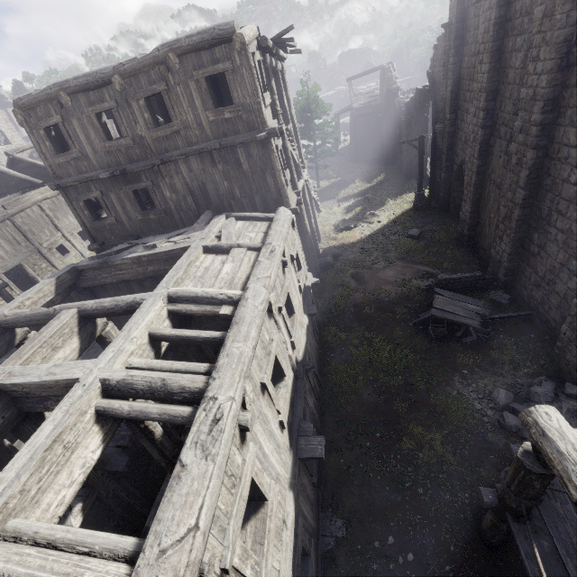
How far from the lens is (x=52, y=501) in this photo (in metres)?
3.49

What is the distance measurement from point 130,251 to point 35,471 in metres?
6.77

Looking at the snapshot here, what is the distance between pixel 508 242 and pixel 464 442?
7.99 m

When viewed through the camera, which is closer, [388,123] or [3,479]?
[3,479]

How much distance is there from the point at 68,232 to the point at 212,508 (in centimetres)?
2670

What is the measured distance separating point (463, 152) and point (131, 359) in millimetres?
18781

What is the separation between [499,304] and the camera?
11.7 m

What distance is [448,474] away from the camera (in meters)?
7.36

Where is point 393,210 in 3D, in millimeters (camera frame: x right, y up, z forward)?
(7816, 5803, 21469)

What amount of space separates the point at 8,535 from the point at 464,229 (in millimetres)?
18833

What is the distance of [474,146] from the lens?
44.5 feet

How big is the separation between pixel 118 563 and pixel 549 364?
38.7 ft

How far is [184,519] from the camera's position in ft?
8.98

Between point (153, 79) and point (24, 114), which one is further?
point (24, 114)

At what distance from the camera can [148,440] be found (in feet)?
17.1

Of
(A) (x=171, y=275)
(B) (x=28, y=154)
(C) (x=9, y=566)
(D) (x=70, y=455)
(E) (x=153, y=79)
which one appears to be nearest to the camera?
(C) (x=9, y=566)

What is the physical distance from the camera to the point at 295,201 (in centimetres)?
1181

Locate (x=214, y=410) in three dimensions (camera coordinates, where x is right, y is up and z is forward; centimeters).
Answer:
(-94, -154, 363)

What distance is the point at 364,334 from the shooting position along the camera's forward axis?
39.2 feet

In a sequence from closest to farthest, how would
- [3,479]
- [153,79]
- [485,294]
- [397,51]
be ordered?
[3,479]
[153,79]
[485,294]
[397,51]

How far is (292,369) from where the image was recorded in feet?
23.4

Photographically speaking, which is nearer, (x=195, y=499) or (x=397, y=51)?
(x=195, y=499)

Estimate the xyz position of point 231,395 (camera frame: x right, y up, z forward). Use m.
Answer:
(-0.76, -1.42, 3.84)
